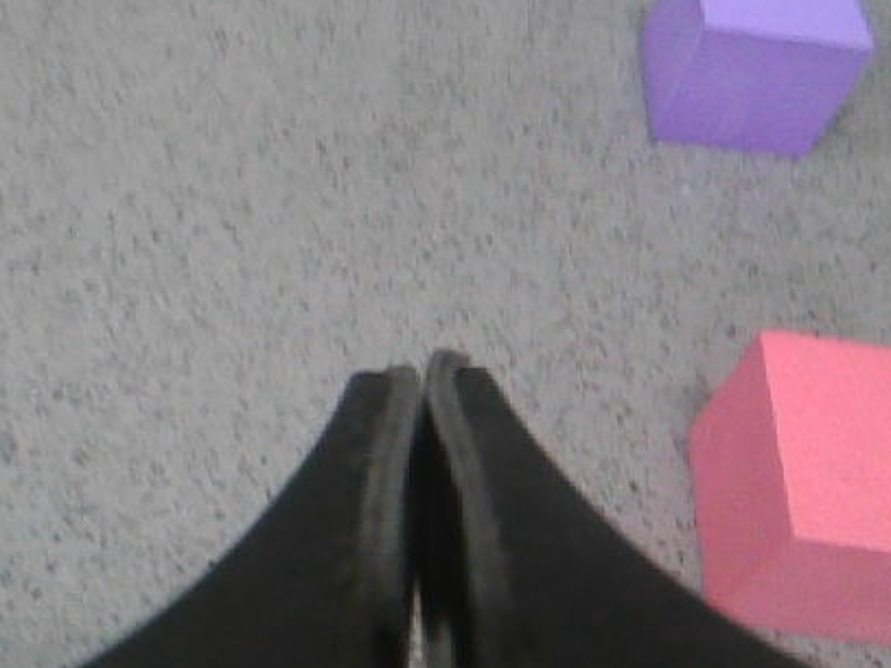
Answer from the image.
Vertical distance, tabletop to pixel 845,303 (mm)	0
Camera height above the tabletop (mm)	285
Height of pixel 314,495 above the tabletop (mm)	201
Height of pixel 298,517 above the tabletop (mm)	204
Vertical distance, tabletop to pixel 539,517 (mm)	207
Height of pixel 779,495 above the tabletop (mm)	53
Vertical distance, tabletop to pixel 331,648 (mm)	217
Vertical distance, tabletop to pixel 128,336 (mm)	0
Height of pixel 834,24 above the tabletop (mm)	59
